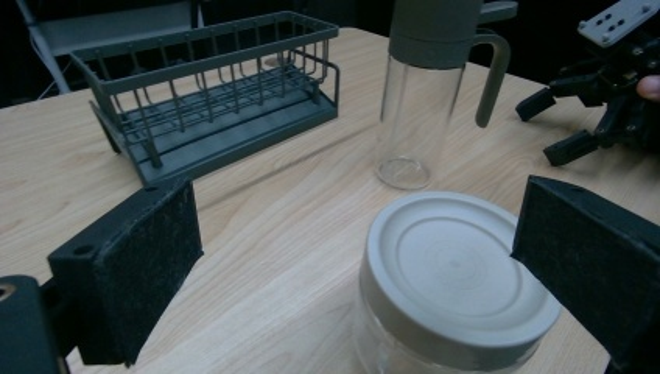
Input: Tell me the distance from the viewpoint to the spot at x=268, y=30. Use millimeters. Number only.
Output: 1301
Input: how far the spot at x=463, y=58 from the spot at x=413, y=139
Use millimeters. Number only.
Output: 69
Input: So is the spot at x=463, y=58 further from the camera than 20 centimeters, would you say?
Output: Yes
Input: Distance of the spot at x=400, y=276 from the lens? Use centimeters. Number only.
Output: 14
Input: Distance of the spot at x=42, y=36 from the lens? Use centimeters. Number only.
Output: 151
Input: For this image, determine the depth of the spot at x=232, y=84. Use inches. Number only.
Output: 14
